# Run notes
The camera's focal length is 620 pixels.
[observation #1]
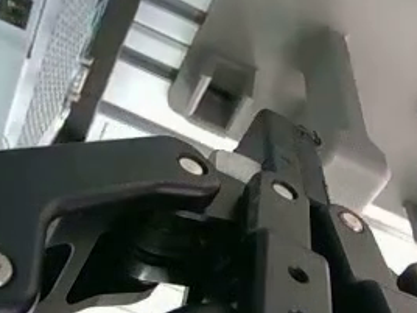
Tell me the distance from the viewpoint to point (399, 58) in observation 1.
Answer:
35.1 centimeters
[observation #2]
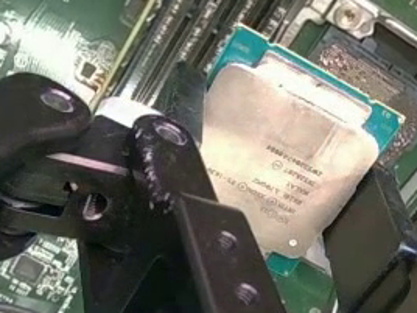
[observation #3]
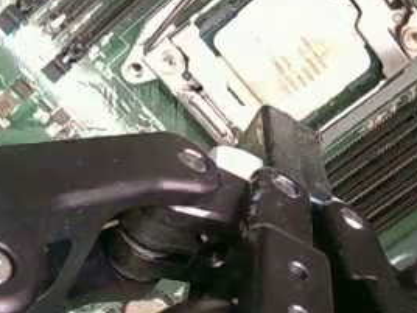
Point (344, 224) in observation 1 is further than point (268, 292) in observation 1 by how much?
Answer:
3.8 centimeters
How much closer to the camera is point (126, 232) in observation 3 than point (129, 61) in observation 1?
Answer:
26.1 centimeters
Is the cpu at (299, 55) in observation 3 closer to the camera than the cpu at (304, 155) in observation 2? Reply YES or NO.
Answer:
NO
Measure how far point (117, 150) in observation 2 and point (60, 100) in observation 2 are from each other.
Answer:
1.3 centimeters
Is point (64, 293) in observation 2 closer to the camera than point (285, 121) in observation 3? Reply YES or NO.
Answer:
NO
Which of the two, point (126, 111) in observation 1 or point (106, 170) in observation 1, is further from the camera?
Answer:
Point (126, 111) in observation 1
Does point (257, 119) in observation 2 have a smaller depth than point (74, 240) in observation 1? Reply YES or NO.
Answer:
NO
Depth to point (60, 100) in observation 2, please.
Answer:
10.9 centimeters
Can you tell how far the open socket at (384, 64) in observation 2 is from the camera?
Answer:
21.3 centimeters
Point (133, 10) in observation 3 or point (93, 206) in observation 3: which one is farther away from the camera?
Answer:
Point (133, 10) in observation 3
